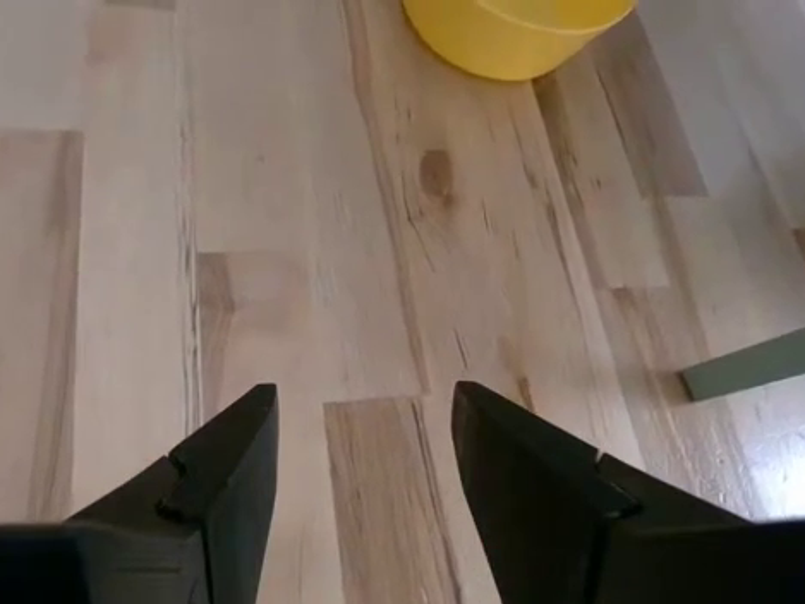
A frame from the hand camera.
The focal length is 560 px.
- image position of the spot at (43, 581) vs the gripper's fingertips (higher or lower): Lower
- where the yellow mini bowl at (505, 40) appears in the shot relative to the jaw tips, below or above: Above
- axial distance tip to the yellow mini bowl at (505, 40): 0.186 metres
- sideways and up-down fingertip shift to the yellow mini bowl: Right by 0.073 metres, up by 0.082 metres
